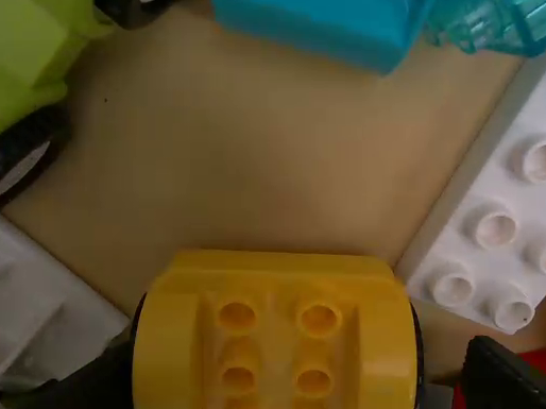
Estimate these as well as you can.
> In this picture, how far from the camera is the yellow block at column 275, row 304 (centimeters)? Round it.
8 cm
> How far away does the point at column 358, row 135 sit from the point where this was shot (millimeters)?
90 mm
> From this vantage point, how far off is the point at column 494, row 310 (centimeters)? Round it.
9 cm
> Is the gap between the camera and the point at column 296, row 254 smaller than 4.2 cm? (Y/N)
N
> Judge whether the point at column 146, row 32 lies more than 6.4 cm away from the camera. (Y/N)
Y
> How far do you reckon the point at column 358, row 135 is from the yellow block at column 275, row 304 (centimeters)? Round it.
4 cm
